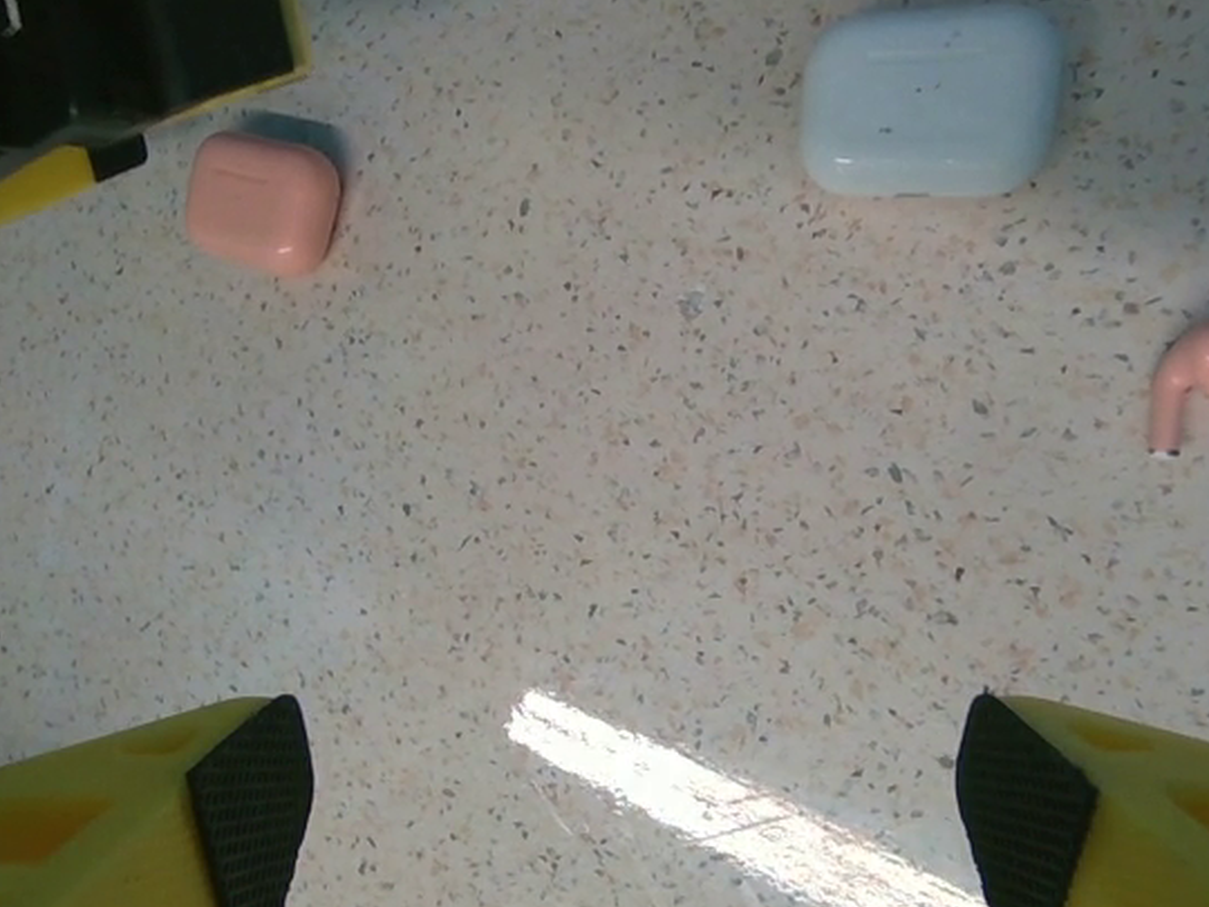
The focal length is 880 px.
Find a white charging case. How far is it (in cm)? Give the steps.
Pixel: (934, 99)
Endpoints: (802, 98), (1060, 98)
Apparent size = 1060 - 802 = 258 px
Real size: about 5.9 cm
Depth = focal length * real size / apparent size = 880 * 5.9 / 258 = 20.1 cm
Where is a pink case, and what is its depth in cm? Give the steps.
Pixel: (265, 200)
Endpoints: (250, 267), (276, 140)
Apparent size = sqrt((276 - 250)^2 + (267 - 140)^2) = 130 px
Real size: about 4.3 cm
Depth = focal length * real size / apparent size = 880 * 4.3 / 130 = 29.1 cm
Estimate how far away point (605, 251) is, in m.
0.261
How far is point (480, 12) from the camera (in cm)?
27.9
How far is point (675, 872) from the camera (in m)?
0.250
